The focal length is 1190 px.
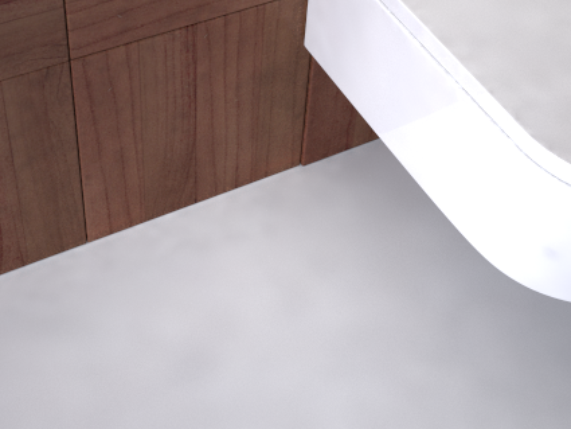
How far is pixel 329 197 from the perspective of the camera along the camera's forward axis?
1658 mm

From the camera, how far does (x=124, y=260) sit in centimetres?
157

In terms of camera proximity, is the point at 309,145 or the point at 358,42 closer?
the point at 358,42

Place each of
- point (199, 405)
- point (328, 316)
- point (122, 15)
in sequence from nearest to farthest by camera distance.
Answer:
point (122, 15) → point (199, 405) → point (328, 316)

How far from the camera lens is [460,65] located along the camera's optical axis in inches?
47.3

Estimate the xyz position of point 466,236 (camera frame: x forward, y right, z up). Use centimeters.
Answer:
(131, 20, -2)

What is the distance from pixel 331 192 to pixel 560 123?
55 centimetres

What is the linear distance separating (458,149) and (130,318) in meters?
0.49

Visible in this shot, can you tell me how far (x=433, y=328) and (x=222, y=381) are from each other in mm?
276

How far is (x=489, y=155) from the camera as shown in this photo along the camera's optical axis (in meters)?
1.20

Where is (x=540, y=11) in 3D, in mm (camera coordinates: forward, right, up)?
(1264, 276, 220)

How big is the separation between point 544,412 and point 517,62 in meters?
0.47

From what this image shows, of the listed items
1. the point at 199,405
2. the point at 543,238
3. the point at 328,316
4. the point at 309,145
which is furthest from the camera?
the point at 309,145

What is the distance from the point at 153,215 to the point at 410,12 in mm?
516

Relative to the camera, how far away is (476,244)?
51.1 inches

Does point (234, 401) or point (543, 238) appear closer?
point (543, 238)

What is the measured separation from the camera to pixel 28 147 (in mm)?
1404

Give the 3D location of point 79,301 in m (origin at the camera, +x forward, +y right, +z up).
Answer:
(1.52, -0.25, -0.11)

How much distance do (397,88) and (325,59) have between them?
16 centimetres

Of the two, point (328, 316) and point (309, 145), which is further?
point (309, 145)

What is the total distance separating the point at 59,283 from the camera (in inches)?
60.5

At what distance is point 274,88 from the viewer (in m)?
1.55

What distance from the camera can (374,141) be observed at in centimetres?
173
